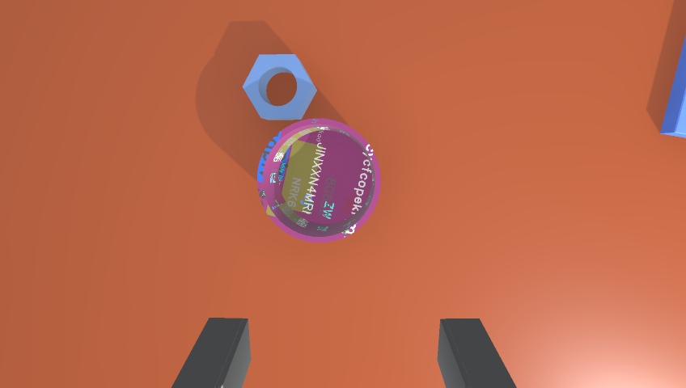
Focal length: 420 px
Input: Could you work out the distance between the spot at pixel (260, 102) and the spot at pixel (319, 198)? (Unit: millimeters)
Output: 60 mm.
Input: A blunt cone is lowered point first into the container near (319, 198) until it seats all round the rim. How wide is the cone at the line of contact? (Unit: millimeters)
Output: 54 mm.
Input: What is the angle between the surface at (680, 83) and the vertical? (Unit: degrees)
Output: 0°.
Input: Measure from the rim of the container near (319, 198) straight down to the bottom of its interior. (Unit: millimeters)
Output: 29 mm.
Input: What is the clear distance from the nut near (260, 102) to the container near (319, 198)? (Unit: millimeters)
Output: 6 mm.
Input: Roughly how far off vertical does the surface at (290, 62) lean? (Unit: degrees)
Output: 90°.
